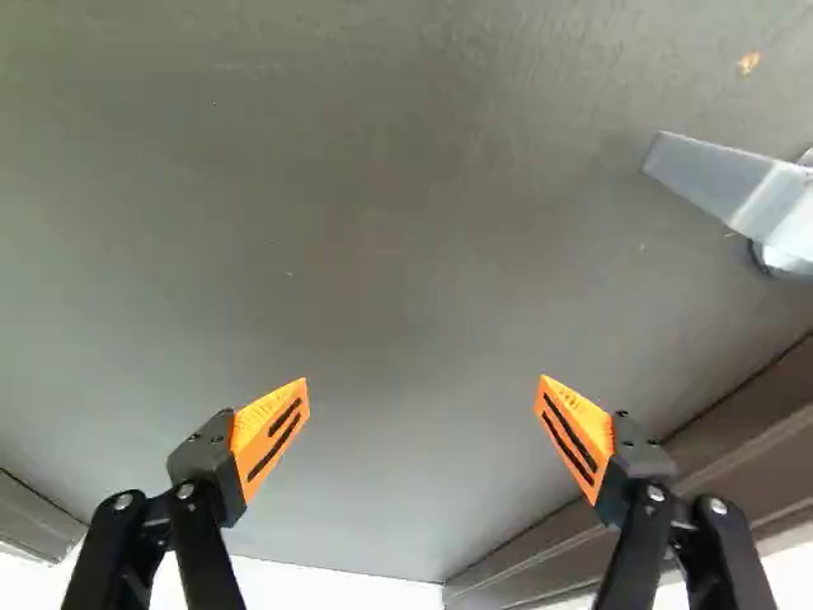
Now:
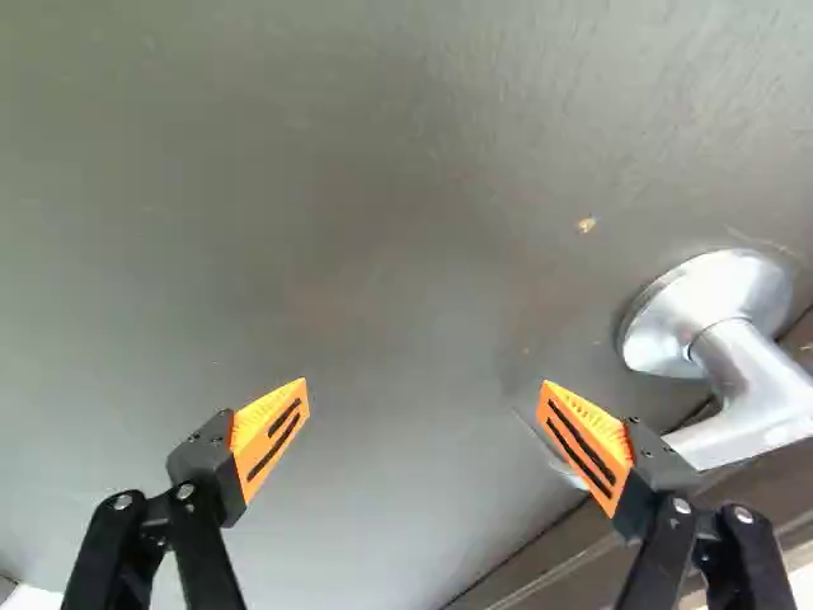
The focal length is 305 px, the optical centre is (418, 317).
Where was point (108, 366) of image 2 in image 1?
[184, 277]
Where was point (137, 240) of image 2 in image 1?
[218, 111]
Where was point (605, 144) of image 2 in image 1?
out of view
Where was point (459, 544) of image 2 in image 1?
[520, 484]
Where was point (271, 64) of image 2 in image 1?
out of view
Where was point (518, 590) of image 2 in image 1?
[581, 532]
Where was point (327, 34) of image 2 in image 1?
out of view
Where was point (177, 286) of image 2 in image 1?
[258, 171]
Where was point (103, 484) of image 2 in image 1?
[175, 415]
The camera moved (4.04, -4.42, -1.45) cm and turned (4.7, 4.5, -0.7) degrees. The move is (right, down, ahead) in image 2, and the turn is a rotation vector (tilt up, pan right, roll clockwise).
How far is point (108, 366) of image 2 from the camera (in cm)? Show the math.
In image 1: (184, 277)
Lens distortion: small
Without the rotation = (184, 277) rotated by (-4.7, -4.5, 0.7) degrees = (146, 297)
Disparity in y = 297 - 366 = -69 px
Pixels from centre = 297 - 317 = -20 px
Depth = (focal length · move down - pixels from centre · move ahead) / disparity = (305 · (-4.42) - (-20) · (-1.45)) / (-69) = (-1348.1 - 29) / (-69) = -1377.1 / (-69) = 20.0 cm
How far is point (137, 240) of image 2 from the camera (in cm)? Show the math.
In image 1: (218, 111)
Lens distortion: small
Without the rotation = (218, 111) rotated by (-4.7, -4.5, 0.7) degrees = (196, 133)
Disparity in y = 133 - 240 = -107 px
Pixels from centre = 133 - 317 = -184 px
Depth = (focal length · move down - pixels from centre · move ahead) / disparity = (305 · (-4.42) - (-184) · (-1.45)) / (-107) = (-1348.1 - 266.8) / (-107) = -1614.9 / (-107) = 15.1 cm
